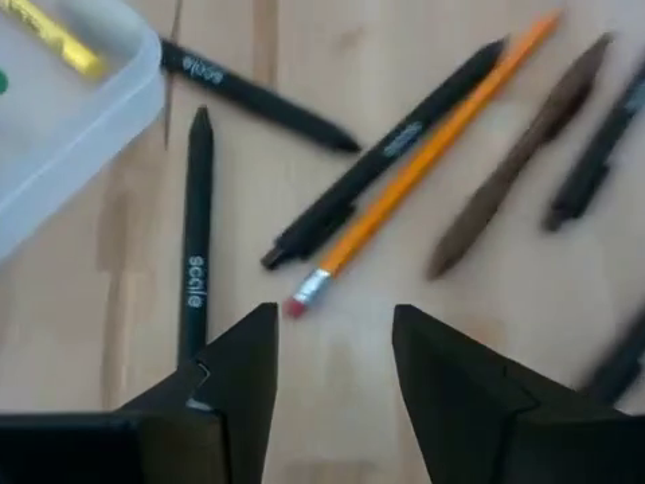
Camera view: the brown pen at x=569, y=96 left or right of the gripper?
A. left
B. right
Answer: B
sideways + vertical offset from gripper axis to the orange pencil
A. 2.5 cm right, 1.3 cm up
B. 2.5 cm left, 1.3 cm up
Answer: A
If I'm looking through this camera, how far away is the orange pencil?
A. 17.1 cm
B. 34.6 cm
Answer: A
distance left right from fingers to the yellow highlighter?
A. 11.1 cm right
B. 11.1 cm left
Answer: B
How far is the brown pen from me, looking through this camera?
A. 18.7 cm
B. 8.9 cm
Answer: A
Up or down from the gripper's aim in the wrist cam: how far to the brown pen?
A. 5.3 cm down
B. 5.3 cm up
Answer: B
Going 13 cm along the direction the fingers point: short of the yellow highlighter still?
A. No
B. Yes
Answer: A
